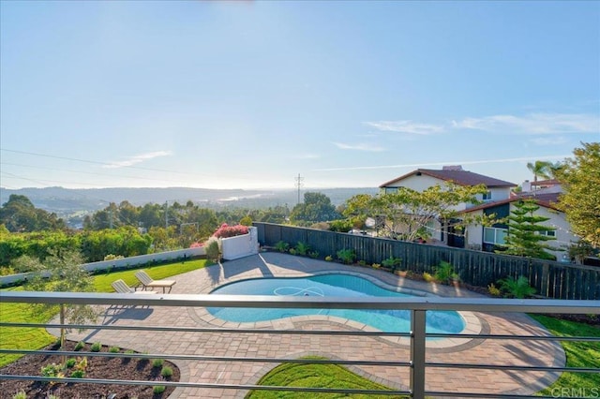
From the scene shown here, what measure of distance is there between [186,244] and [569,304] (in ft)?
67.6

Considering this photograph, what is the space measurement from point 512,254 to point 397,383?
923 centimetres

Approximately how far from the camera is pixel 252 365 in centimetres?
524

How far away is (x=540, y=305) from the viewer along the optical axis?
1297 mm

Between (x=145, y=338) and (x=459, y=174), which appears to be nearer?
(x=145, y=338)

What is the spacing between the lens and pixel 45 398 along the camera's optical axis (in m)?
4.35

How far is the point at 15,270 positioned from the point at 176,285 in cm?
744

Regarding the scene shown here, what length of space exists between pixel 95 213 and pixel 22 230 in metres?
8.81

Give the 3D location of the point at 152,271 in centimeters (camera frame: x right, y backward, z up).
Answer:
(-632, -1251, -307)

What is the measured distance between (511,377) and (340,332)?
191 inches

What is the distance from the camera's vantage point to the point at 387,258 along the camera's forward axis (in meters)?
12.2

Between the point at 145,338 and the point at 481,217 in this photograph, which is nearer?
the point at 145,338

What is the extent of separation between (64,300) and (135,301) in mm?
359

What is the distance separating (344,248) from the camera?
1357cm

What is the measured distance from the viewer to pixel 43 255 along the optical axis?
42.1 ft

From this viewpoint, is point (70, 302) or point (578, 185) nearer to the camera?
point (70, 302)

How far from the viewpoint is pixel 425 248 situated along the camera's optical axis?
1112cm

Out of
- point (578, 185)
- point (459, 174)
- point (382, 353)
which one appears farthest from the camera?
point (459, 174)

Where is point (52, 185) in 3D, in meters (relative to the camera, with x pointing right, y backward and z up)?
(-57.10, -67.50, 3.14)

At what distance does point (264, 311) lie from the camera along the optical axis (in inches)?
342

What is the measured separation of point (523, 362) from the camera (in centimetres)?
535

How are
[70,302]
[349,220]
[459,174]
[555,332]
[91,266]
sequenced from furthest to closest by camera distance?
[459,174]
[349,220]
[91,266]
[555,332]
[70,302]

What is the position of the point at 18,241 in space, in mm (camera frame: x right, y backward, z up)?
(-12126, -12570, -1796)
